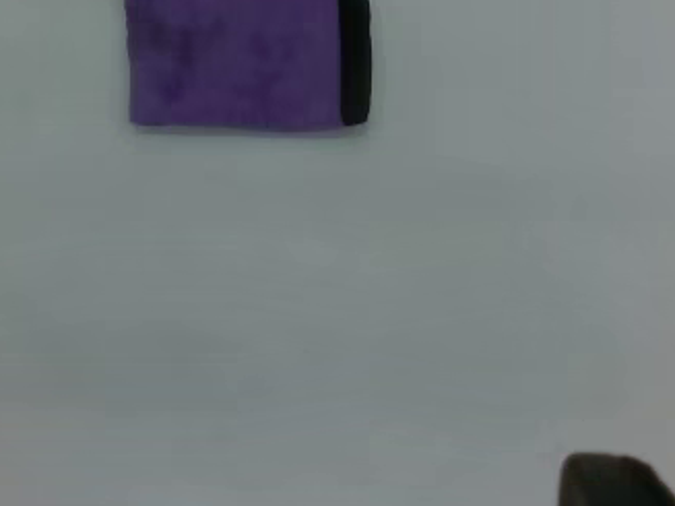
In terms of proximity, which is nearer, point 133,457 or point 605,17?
point 133,457

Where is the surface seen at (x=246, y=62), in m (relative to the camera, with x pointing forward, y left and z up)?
(0.589, 0.043, 0.090)

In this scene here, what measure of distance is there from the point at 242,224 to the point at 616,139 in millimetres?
172

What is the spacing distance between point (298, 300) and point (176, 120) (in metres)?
0.108

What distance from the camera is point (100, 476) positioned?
0.495m

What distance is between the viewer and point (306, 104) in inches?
22.77

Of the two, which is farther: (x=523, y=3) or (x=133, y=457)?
(x=523, y=3)

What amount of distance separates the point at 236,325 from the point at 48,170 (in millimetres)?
117

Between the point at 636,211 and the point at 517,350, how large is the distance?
0.086 metres

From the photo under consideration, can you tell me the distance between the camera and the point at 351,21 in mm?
601

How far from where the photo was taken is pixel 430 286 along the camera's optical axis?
539 millimetres

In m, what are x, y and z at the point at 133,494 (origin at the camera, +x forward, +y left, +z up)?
(0.492, 0.080, -0.095)

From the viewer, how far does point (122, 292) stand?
1.752ft

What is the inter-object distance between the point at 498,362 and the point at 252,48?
19.0cm

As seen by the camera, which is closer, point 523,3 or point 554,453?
point 554,453

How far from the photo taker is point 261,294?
53.5 centimetres

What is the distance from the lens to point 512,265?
0.544 metres

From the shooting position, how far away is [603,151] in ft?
1.877

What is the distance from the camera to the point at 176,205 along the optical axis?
55.5cm

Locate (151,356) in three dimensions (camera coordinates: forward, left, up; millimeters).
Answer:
(520, 77, -43)

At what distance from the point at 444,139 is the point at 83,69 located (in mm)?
174
